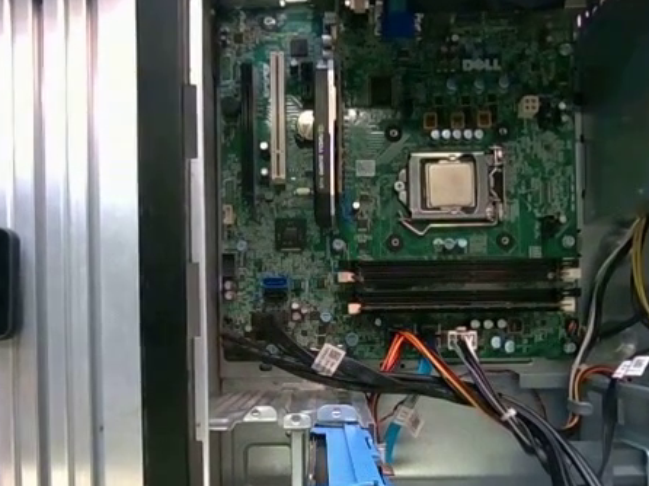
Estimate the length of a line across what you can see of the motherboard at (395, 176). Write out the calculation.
Real span ≈ 24.4 cm
Edges: (220, 179), (573, 174)
Span in pixels = sqrt((573 - 220)^2 + (179 - 174)^2) = 353 px
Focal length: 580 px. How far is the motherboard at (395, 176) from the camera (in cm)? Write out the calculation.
Depth = focal length * real span / span in pixels = 580 * 24.4 / 353 = 40.1 cm
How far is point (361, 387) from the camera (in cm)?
33.9
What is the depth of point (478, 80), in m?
0.392
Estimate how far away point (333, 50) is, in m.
0.337
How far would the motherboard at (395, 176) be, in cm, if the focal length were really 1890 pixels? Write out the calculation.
Depth = focal length * real span / span in pixels = 1890 * 24.4 / 353 = 130.6 cm
